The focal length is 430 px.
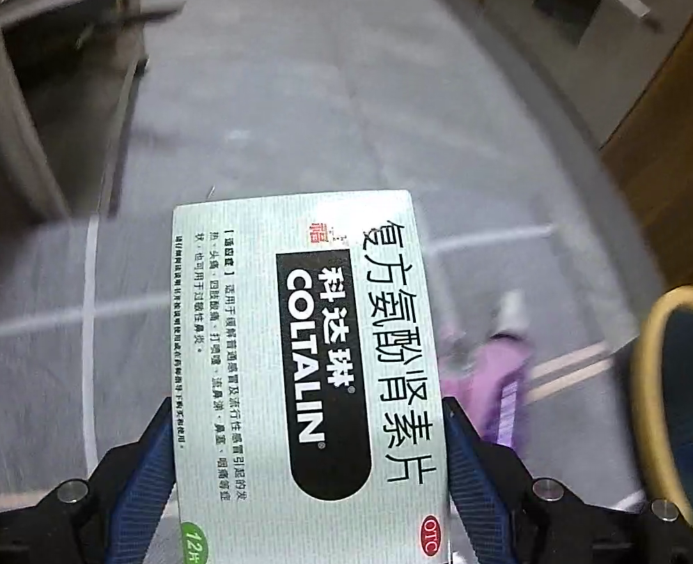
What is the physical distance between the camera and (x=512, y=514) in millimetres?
71

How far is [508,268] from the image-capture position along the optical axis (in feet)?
1.105

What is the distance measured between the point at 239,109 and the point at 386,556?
749 millimetres

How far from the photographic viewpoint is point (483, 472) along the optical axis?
83 millimetres

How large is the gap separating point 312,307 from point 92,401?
0.634ft

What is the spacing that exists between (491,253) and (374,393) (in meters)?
0.268

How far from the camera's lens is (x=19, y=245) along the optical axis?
25.3cm

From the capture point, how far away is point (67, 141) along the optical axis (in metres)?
0.457

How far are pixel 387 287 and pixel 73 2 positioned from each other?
0.695m

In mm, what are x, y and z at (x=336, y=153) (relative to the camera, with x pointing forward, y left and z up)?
(691, 14, 215)

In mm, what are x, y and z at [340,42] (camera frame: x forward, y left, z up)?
(894, 5, 562)

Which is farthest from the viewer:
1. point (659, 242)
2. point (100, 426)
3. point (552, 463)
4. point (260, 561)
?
point (659, 242)

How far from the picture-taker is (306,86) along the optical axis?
0.773m

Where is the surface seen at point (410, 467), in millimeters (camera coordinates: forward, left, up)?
(99, -17, -46)

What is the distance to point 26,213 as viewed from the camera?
0.271 meters

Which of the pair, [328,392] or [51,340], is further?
[51,340]

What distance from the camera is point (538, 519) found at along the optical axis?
0.227 feet

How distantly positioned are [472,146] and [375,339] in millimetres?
769

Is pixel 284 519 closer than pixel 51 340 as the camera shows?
Yes

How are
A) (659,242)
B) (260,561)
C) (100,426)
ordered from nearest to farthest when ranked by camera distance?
(260,561)
(100,426)
(659,242)

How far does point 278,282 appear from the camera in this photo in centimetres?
10.9

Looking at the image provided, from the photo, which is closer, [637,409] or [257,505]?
[257,505]

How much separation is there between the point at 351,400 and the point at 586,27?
92.4cm
